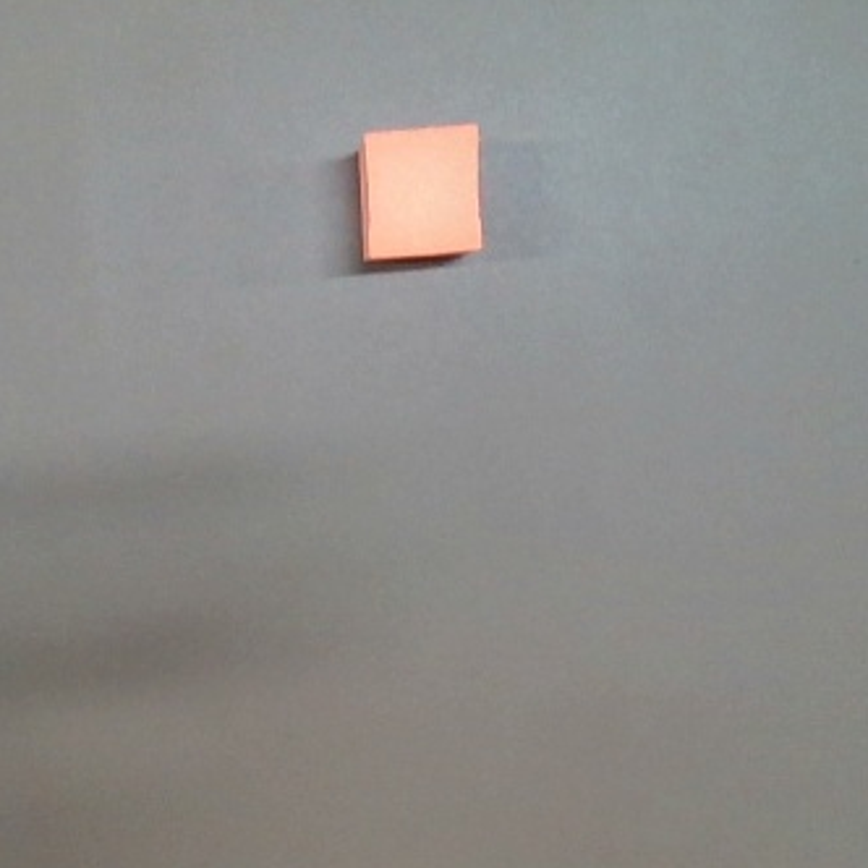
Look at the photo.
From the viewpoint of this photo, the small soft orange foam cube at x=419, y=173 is 531 mm away.
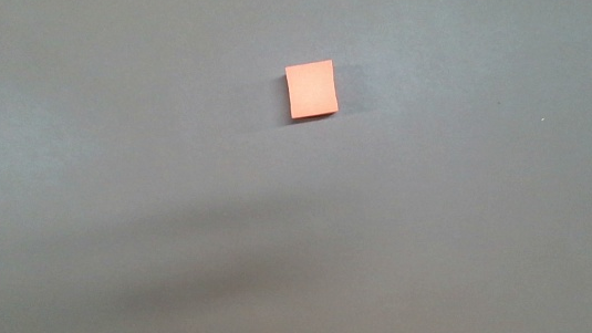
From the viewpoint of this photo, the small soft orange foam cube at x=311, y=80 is 543 mm away.
